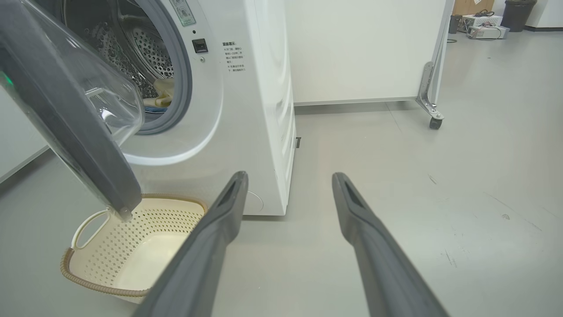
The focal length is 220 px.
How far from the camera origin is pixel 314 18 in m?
0.78

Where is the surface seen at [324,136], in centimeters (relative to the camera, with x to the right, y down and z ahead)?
(17.3, -9.0, 89.1)

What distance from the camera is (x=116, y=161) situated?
0.702 ft

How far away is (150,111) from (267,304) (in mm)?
494

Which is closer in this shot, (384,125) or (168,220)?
(168,220)

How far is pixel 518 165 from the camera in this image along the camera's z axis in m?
0.65

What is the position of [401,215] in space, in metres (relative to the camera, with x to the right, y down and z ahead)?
(0.310, 0.149, 0.564)

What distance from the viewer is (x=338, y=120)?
97.9 centimetres

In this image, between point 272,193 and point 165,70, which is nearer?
point 272,193

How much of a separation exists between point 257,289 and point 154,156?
369 mm

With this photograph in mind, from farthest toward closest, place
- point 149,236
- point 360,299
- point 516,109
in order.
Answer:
point 516,109
point 149,236
point 360,299

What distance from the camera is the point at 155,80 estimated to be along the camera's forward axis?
1.840ft

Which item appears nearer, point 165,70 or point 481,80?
point 165,70

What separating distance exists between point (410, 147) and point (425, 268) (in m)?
0.45

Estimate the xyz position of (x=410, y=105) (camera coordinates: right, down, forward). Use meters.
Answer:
(0.604, -0.246, 1.017)

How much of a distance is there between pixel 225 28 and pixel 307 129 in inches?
26.58

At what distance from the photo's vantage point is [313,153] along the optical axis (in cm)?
80.9

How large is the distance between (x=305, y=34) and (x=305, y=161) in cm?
47.9

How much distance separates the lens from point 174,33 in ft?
1.05

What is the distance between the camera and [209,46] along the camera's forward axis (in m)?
0.33

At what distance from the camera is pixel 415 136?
826mm

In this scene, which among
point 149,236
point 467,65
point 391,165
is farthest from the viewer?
point 467,65

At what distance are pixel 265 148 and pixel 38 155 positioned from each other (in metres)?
1.30
